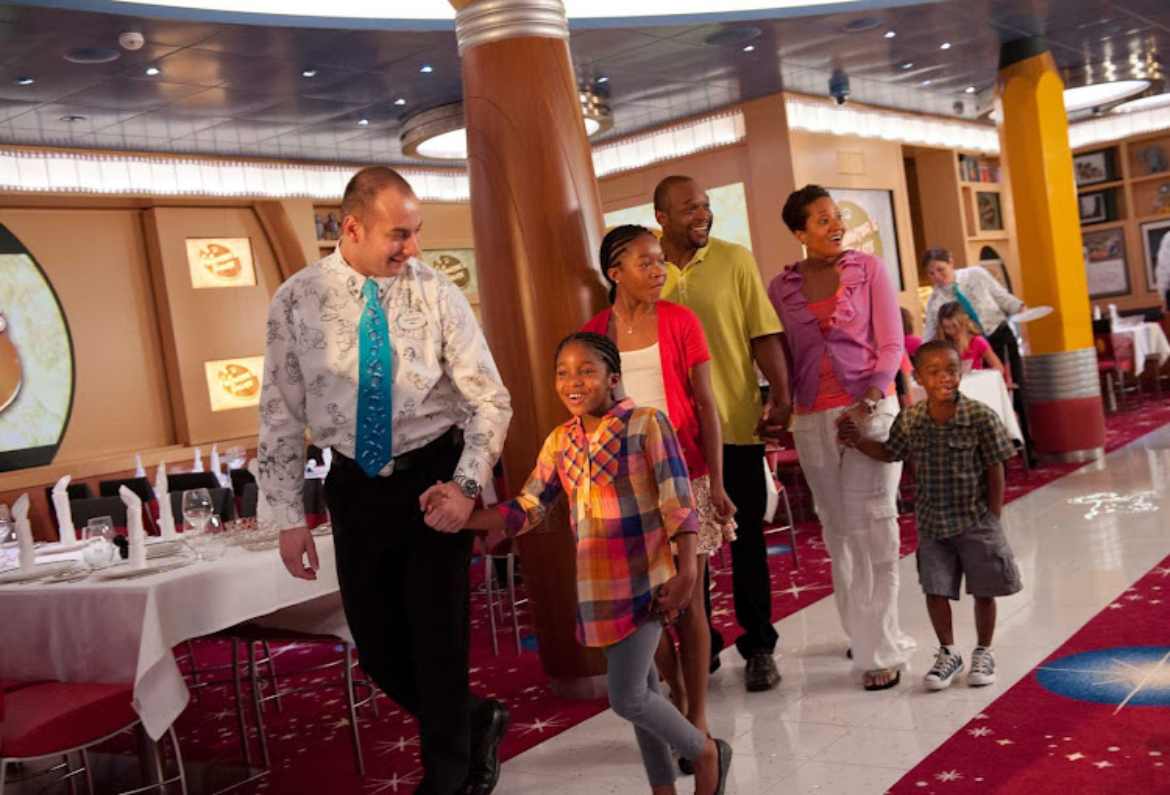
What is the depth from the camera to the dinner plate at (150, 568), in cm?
379.3
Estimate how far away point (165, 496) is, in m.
4.699
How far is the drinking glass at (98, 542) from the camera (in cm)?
419.5
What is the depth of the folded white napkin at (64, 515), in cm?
555.5
